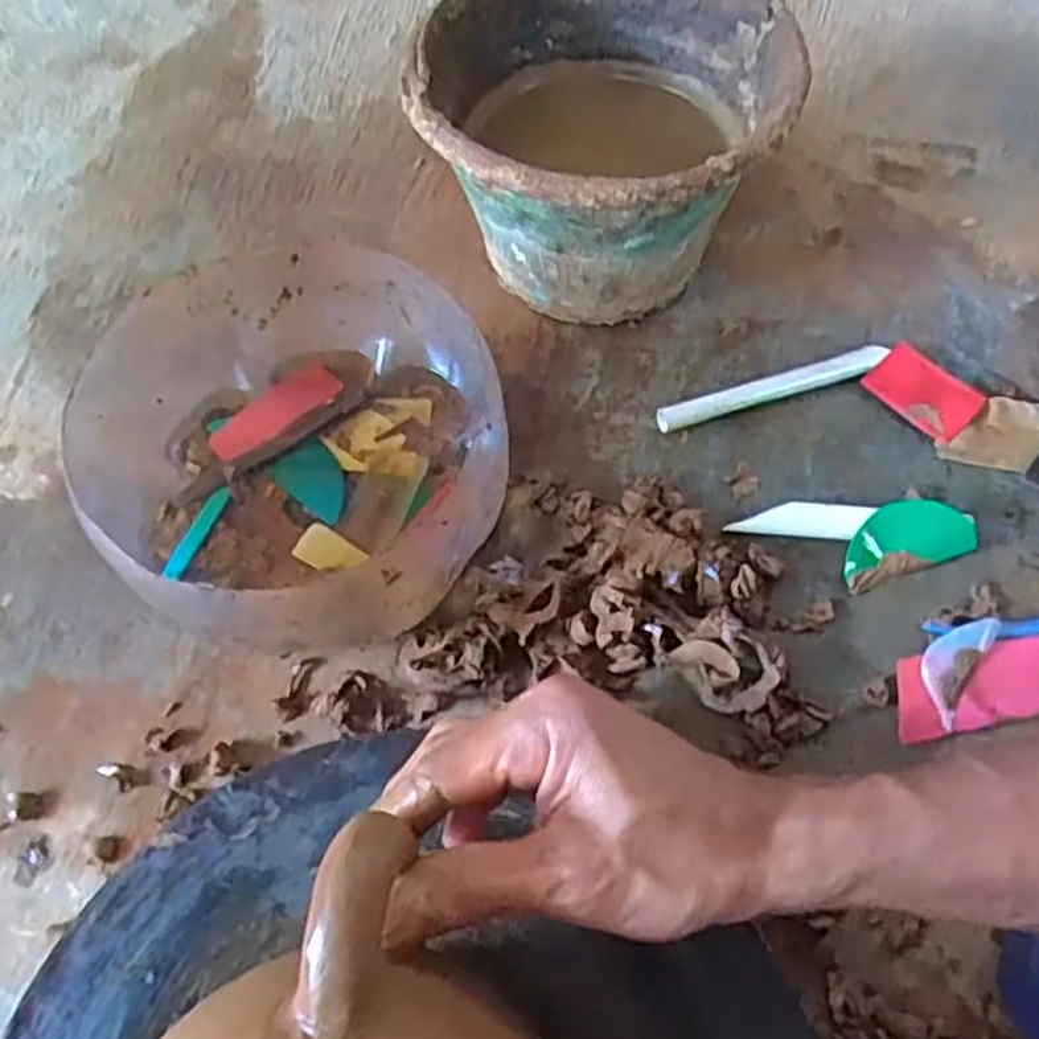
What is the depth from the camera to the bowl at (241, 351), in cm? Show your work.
Edge pixels: (60, 443), (508, 443)
True size parallel to the image plane ≈ 28.1 cm
Size in pixels = 508 − 60 = 448 px
Focal length ≈ 880 px
Depth = focal length × true size / size in pixels = 880 × 28.1 / 448 = 55.2 cm
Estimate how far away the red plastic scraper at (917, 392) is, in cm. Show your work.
Edge pixels: (879, 362), (970, 424)
True size parallel to the image plane ≈ 7.7 cm
Size in pixels = √((970 − 879)² + (424 − 362)²) = 110 px
Depth = focal length × true size / size in pixels = 880 × 7.7 / 110 = 61.6 cm
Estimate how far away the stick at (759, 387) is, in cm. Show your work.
Edge pixels: (655, 421), (891, 350)
True size parallel to the image plane ≈ 17.1 cm
Size in pixels = √((891 − 655)² + (421 − 350)²) = 246 px
Depth = focal length × true size / size in pixels = 880 × 17.1 / 246 = 61.2 cm
